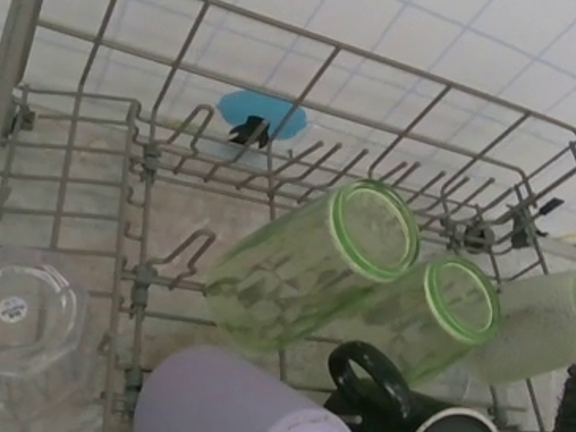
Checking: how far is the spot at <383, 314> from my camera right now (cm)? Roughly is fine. Depth: 45cm.
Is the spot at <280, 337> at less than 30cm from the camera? no
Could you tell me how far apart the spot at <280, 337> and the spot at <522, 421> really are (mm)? Best guess: 290mm.
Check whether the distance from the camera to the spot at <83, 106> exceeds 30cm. yes
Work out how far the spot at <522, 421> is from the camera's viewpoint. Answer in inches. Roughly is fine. Close to 23in.
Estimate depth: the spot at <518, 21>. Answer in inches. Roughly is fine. I'd estimate 21in.
